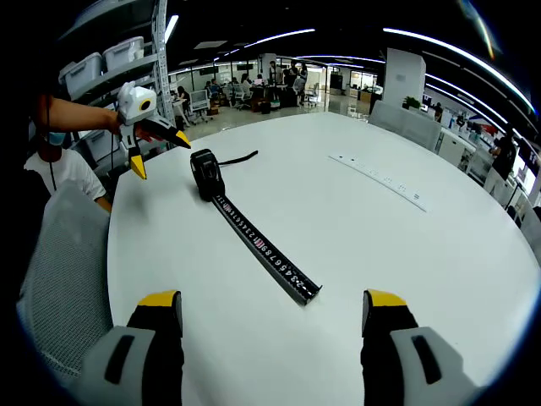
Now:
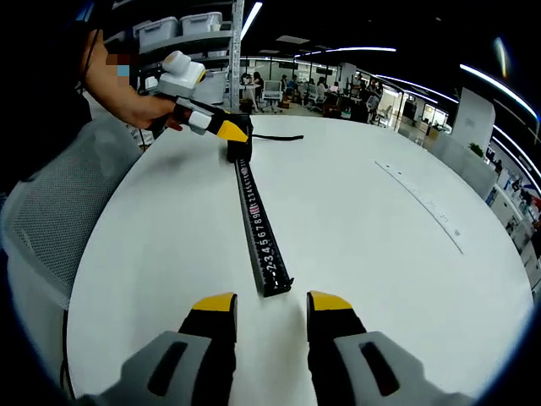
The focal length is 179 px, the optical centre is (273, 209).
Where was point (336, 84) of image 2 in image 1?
[260, 76]
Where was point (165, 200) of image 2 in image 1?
[169, 261]
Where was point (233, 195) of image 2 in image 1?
[231, 235]
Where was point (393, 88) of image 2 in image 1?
[316, 65]
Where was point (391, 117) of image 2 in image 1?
[319, 93]
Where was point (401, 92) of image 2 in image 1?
[325, 66]
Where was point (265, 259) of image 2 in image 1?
[291, 279]
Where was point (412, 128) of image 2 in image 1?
[342, 97]
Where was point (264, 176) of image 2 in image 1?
[245, 206]
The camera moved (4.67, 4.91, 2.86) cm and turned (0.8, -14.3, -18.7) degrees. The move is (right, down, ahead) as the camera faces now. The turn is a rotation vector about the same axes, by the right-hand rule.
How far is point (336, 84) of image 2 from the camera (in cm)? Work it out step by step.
In image 1: (260, 76)
Lens distortion: too large to triangulate
Depth by eye ≈ 451.7 cm
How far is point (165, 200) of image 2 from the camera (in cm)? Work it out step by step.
In image 1: (169, 261)
Lens distortion: too large to triangulate
Depth by eye ≈ 22.7 cm
